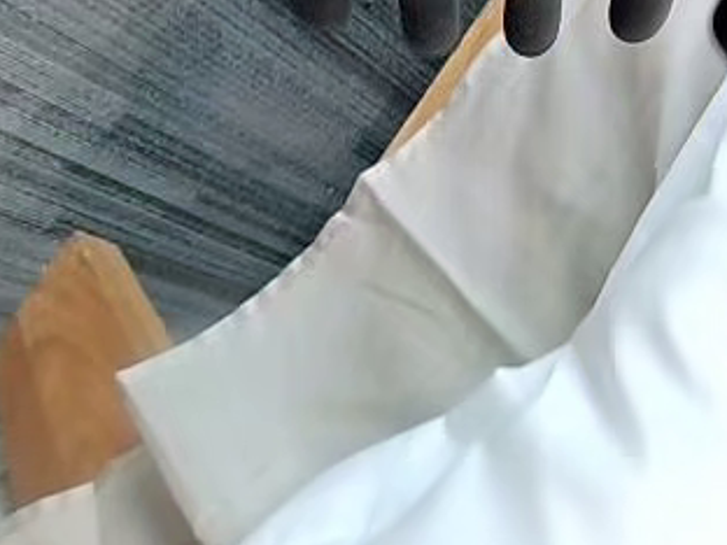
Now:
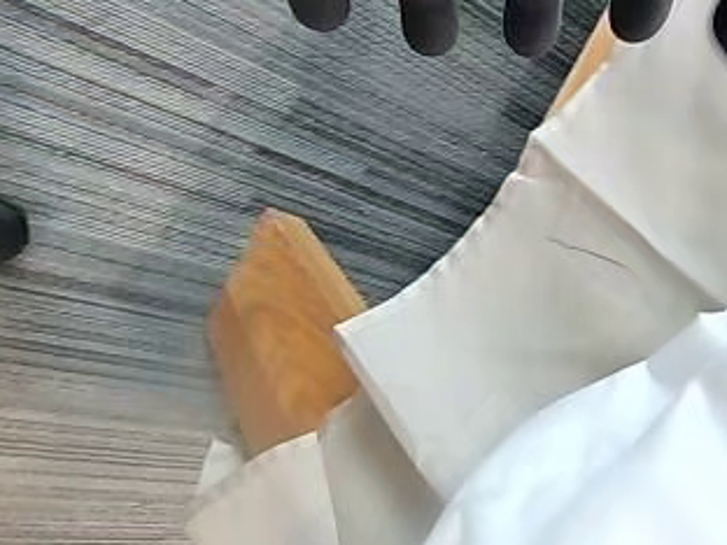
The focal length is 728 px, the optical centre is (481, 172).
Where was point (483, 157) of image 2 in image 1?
[330, 192]
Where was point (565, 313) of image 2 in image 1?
[374, 363]
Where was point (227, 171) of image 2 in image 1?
[29, 187]
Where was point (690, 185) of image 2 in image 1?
[506, 239]
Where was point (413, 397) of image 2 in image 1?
[202, 449]
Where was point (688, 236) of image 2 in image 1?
[500, 290]
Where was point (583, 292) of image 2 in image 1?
[394, 342]
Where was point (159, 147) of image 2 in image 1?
out of view
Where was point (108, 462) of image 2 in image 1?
out of view
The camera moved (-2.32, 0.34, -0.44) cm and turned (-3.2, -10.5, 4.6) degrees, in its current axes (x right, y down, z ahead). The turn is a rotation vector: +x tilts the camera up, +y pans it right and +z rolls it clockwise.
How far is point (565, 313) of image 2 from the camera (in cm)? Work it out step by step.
In image 1: (374, 363)
Lens distortion: small
Without the rotation = (374, 363) rotated by (3.2, 10.5, -4.6) degrees = (522, 321)
Disparity in x = 522 - 565 = -43 px
Pixels from centre = 522 - 481 = 41 px
Depth = (focal length * move right - pixels from centre * move ahead) / disparity = (728 * (-2.32) - 41 * (-0.44)) / (-43) = (-1688.96 - (-18.04)) / (-43) = -1670.92 / (-43) = 38.9 cm
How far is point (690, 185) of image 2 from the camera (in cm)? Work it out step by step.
In image 1: (506, 239)
Lens distortion: small
Without the rotation = (506, 239) rotated by (3.2, 10.5, -4.6) degrees = (645, 192)
Disparity in x = 645 - 690 = -45 px
Pixels from centre = 645 - 481 = 164 px
Depth = (focal length * move right - pixels from centre * move ahead) / disparity = (728 * (-2.32) - 164 * (-0.44)) / (-45) = (-1688.96 - (-72.16)) / (-45) = -1616.8 / (-45) = 35.9 cm
